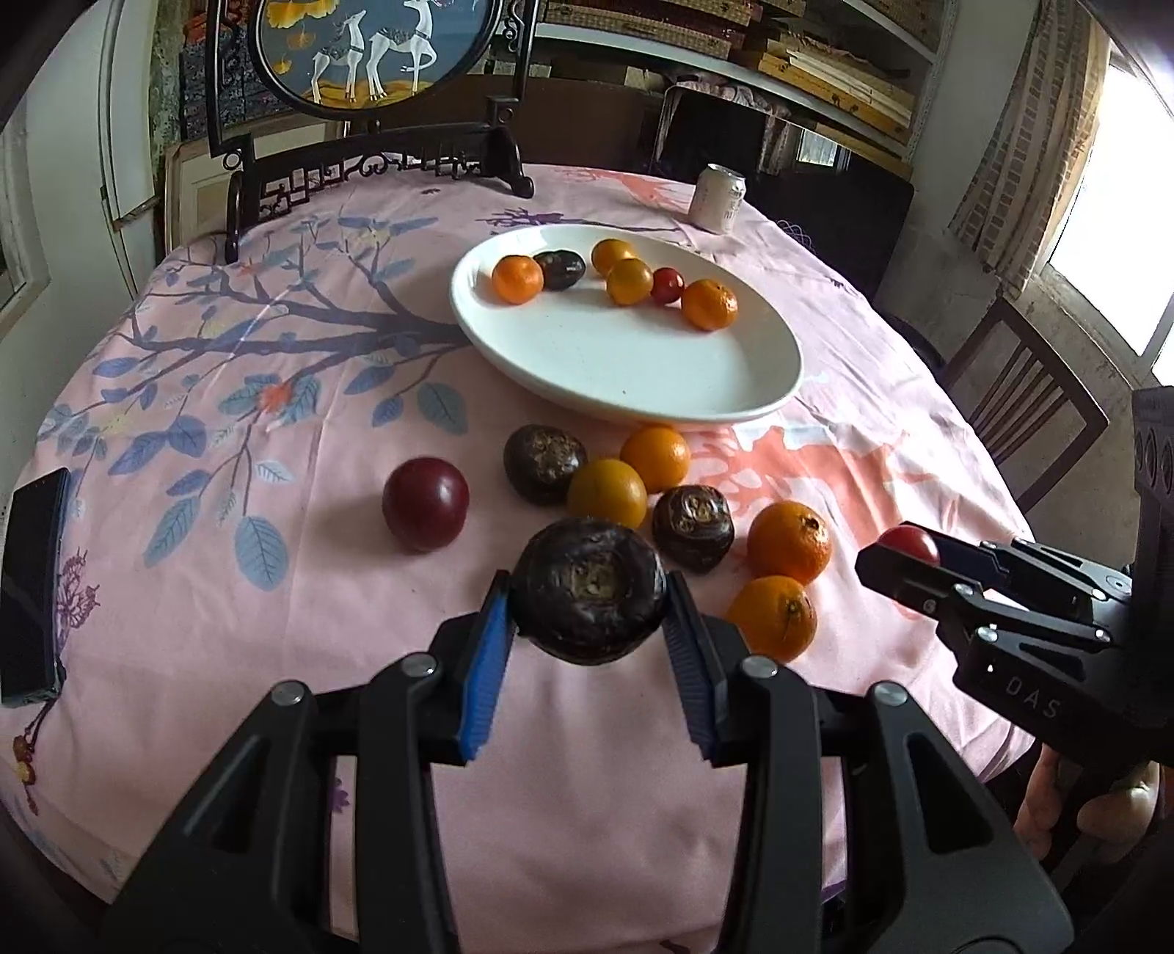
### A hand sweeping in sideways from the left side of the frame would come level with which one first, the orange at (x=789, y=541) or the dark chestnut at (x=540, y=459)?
the dark chestnut

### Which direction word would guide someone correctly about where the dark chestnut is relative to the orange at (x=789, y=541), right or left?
left

